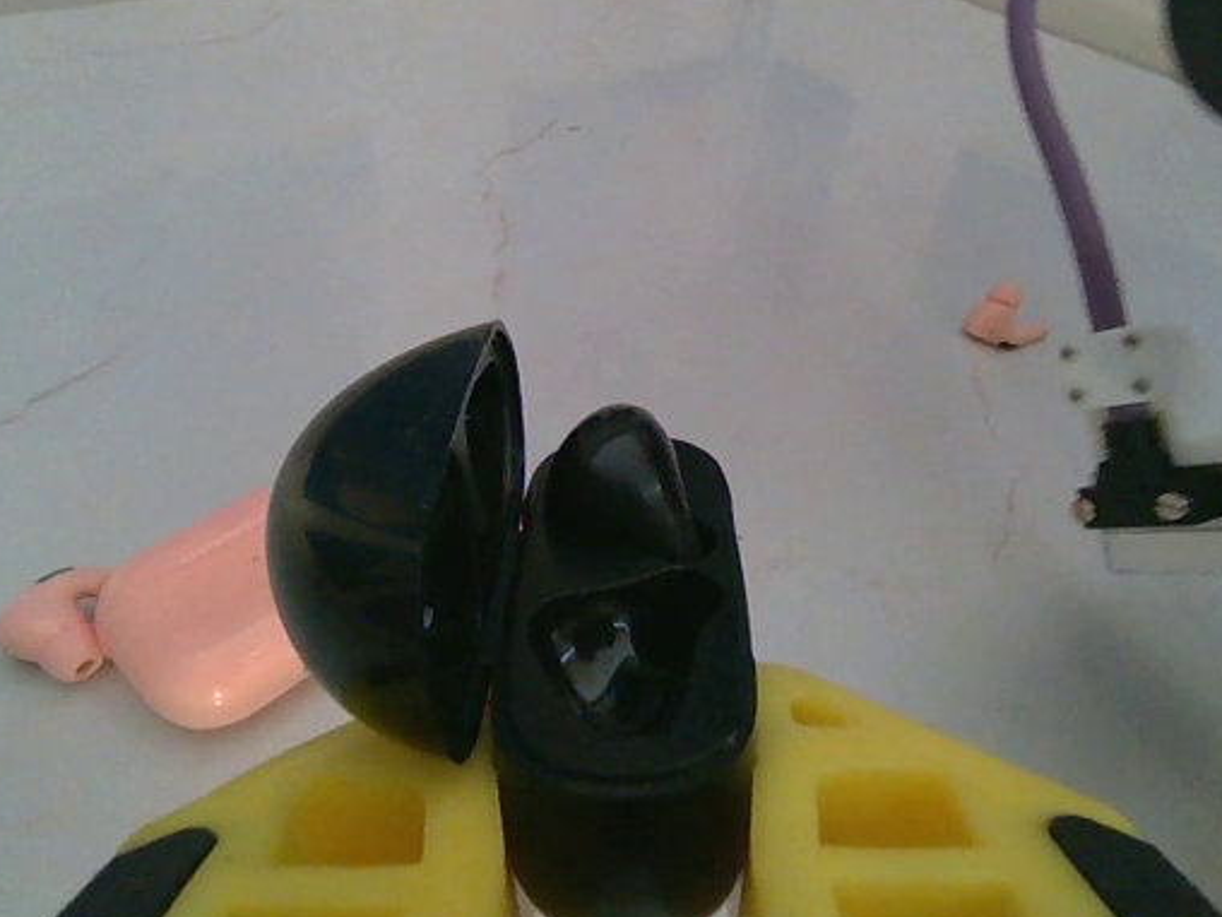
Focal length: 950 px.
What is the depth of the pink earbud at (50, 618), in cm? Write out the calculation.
True size ≈ 1.9 cm
Endpoints: (47, 671), (53, 575)
Size in the image = sqrt((53 - 47)^2 + (671 - 575)^2) = 96 px
Distance = focal length * true size / size in the image = 950 * 1.9 / 96 = 18.8 cm
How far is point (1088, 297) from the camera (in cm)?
20.1
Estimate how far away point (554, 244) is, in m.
0.352
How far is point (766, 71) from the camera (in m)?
0.527
